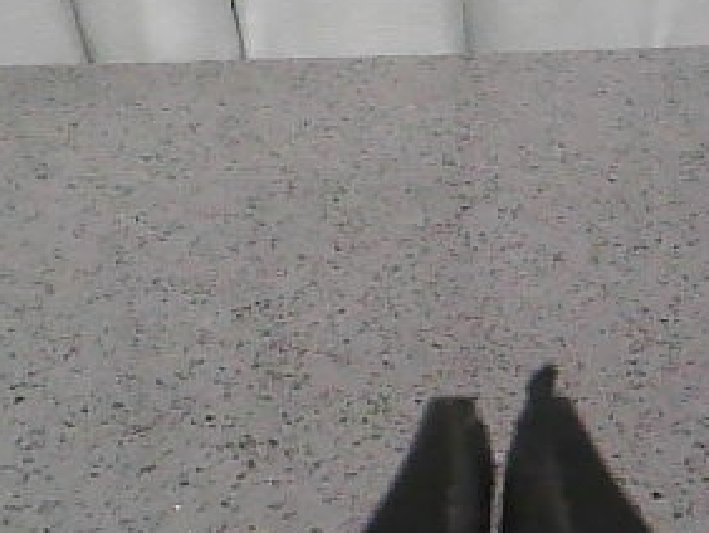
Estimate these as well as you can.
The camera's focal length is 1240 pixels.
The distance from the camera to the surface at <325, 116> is 53.9 centimetres.
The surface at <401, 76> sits 56.4 centimetres from the camera.
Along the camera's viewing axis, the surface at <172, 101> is 55.9 centimetres out.
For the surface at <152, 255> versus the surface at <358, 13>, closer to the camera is the surface at <152, 255>.
